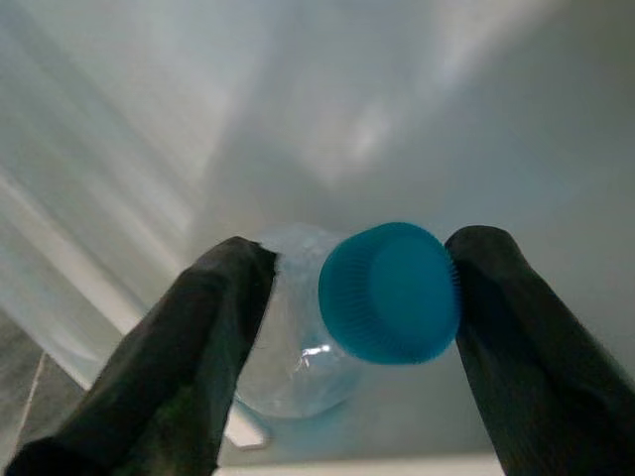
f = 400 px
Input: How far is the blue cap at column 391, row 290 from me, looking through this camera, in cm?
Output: 7.8 centimetres
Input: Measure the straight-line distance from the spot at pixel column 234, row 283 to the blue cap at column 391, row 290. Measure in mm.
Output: 30 millimetres
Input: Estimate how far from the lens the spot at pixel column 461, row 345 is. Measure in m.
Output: 0.088 metres
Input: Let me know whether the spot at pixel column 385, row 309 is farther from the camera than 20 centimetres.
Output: no
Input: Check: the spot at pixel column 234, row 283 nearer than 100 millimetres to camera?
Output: yes
